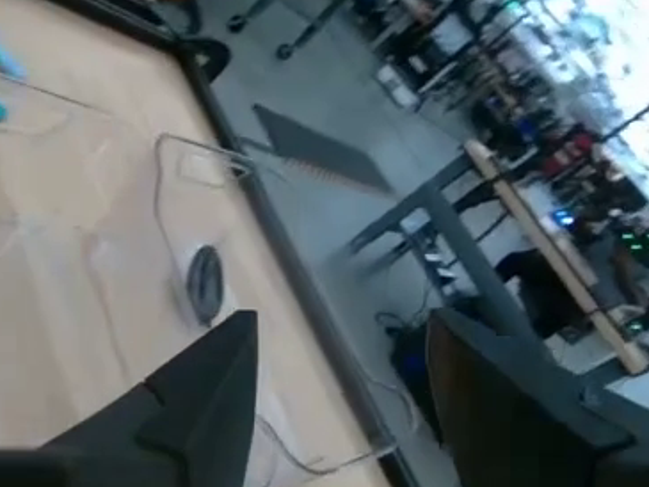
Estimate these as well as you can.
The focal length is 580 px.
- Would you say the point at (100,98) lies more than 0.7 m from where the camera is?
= no
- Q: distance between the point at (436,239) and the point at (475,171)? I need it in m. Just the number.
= 0.39
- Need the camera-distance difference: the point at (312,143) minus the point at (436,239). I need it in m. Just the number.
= 0.51
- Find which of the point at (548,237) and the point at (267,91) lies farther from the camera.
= point at (267,91)
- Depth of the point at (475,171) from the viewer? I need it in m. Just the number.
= 2.86
